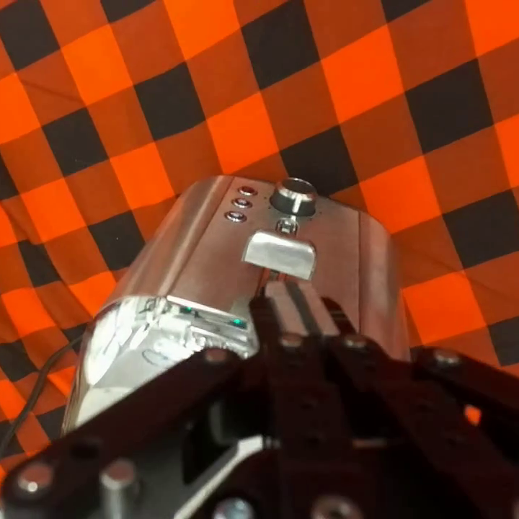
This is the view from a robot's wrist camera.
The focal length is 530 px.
**Question:** For my lab report, what is the width of the round knob at [295, 192] in inches? Answer in JSON.
**Answer:** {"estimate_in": 1.0}

**Question:** Work out how far the round knob at [295, 192] is from the camera's viewpoint. (Unit: inches) Answer in JSON.
**Answer:** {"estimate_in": 11.9}

